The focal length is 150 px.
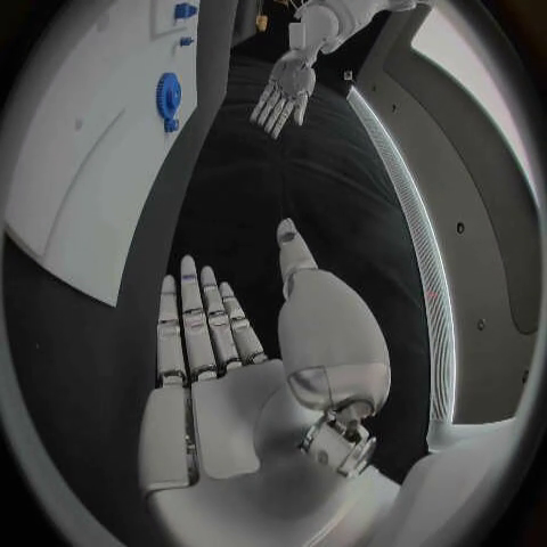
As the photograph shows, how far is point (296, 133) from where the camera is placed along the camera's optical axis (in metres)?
1.075

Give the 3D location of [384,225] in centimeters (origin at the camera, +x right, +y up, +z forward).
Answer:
(87.7, 29.3, 94.7)

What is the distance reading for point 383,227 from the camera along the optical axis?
36.84 inches

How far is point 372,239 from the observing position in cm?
86.7

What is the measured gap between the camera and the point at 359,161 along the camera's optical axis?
3.786ft

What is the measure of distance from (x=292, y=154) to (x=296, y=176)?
19.6cm

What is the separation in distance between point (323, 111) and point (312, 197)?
1.337m

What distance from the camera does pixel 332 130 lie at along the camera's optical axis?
4.056 ft

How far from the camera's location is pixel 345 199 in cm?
92.8

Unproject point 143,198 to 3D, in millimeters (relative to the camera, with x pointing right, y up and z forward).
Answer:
(-184, 87, 168)

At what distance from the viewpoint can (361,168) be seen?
1.122 m

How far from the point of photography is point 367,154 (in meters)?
1.250

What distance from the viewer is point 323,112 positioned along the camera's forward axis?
1.358 metres

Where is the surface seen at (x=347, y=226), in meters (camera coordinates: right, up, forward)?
(0.478, 0.231, 0.852)

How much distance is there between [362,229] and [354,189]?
306mm
